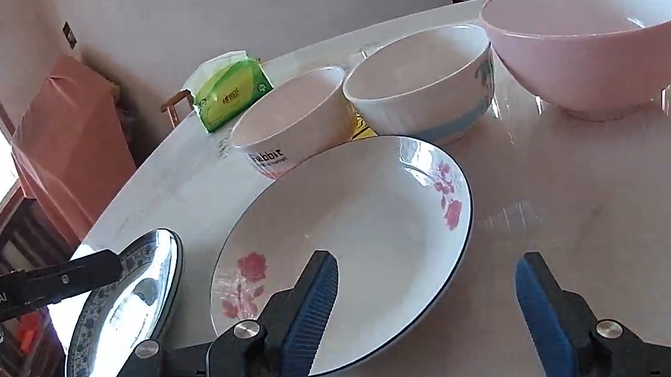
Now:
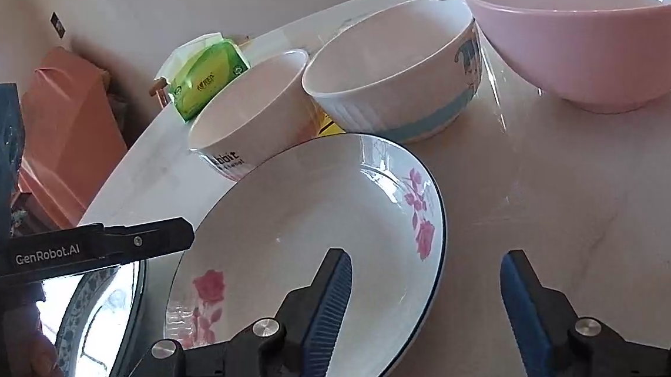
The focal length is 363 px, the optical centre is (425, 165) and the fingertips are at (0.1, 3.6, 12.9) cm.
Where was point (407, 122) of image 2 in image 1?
[436, 125]
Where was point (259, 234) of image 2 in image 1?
[299, 222]
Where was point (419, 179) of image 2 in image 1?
[447, 169]
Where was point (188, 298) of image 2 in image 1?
[233, 274]
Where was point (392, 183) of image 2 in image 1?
[422, 174]
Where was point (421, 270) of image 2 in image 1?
[450, 239]
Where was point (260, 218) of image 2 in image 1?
[301, 208]
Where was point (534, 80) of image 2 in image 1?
[539, 93]
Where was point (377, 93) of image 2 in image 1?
[415, 99]
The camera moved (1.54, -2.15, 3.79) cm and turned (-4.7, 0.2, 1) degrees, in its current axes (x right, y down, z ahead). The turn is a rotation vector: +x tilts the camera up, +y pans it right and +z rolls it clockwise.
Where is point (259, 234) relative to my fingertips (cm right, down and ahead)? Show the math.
Match in image 1: (299, 222)
Lens distortion: too large to triangulate
Depth ≈ 21.1 cm
Right of the camera ≈ -10.6 cm
Down from the camera ≈ 4.4 cm
From the fingertips = (right, down, depth) - fingertips = (-10.6, 4.4, 21.1) - (0.1, 3.6, 12.9) = (-10.7, 0.8, 8.2) cm
Would closing now pinch that exact spot? no
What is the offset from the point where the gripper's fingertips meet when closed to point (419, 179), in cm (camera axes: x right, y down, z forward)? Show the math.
Match in image 1: (447, 169)
Lens distortion: small
Corrected for the turn = (447, 169) rotated by (4.7, -0.2, -1) degrees = (446, 139)
Disparity in y = 139 - 179 = -40 px
Pixels from centre = 139 - 165 = -26 px
Depth = (focal length * move down - pixels from centre * move ahead) / disparity = (363 * (-2.15) - (-26) * 3.79) / (-40) = (-780.45 - (-98.54)) / (-40) = -681.91 / (-40) = 17.0 cm
Right of the camera = (x - centre x) * depth / focal length = (419 - 425) * 17.0 / 363 = -0.3 cm
Down from the camera = (y - centre y) * depth / focal length = (179 - 165) * 17.0 / 363 = 0.7 cm
From the fingertips = (right, down, depth) - fingertips = (-0.3, 0.7, 17.0) - (0.1, 3.6, 12.9) = (-0.4, -2.9, 4.1) cm
Would closing now pinch that exact spot? no
